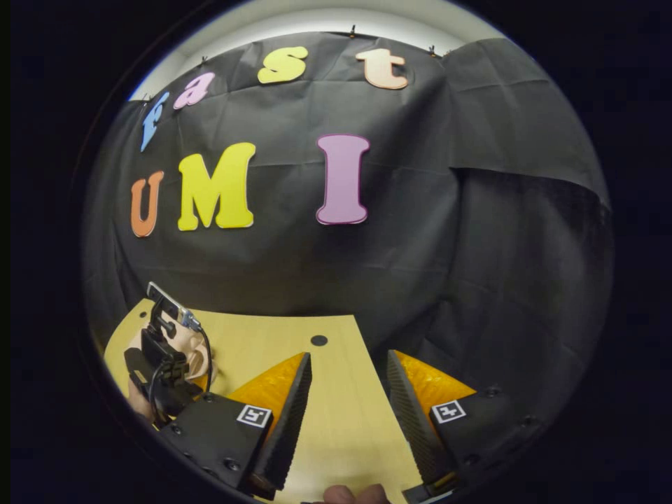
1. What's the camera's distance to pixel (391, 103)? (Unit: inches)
24.0
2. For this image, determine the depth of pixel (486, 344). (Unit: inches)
26.3
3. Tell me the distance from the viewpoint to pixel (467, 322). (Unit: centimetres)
76.8
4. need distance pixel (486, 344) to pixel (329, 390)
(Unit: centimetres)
66.0
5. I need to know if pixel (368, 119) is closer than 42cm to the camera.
No.
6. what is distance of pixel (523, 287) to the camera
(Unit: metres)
0.544
